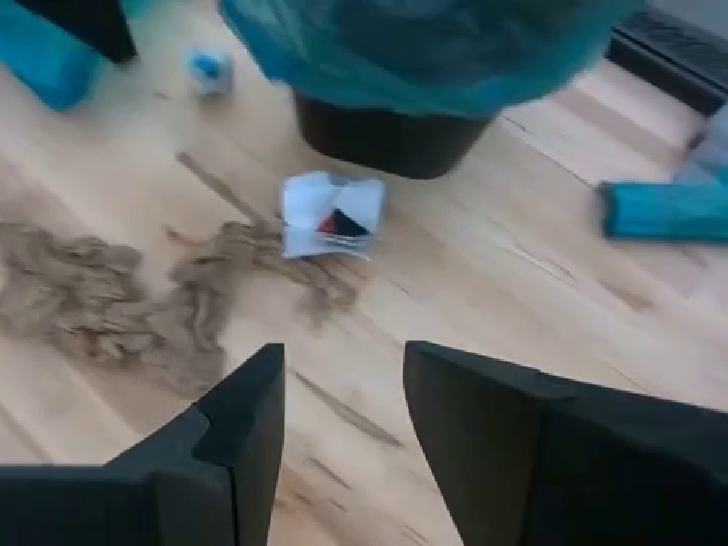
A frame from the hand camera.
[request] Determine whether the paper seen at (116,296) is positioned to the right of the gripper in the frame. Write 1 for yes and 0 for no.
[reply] 0
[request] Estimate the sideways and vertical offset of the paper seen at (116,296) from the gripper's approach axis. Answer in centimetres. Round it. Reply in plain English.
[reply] Move the gripper 14 cm left and 8 cm down.
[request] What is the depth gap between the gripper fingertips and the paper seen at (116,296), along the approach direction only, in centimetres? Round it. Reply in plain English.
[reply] About 22 cm.
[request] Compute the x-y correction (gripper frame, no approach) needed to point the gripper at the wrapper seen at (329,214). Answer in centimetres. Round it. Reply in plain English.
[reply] Shift 1 cm right and 3 cm down.
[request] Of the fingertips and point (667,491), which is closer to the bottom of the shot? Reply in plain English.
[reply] Point (667,491) is nearer the bottom of the shot than the fingertips.
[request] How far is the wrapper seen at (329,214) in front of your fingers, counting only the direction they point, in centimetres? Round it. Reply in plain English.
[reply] Still 28 cm.
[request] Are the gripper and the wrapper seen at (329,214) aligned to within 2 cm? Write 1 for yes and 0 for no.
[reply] 0
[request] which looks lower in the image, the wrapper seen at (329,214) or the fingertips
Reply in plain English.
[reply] The fingertips are lower in the image.
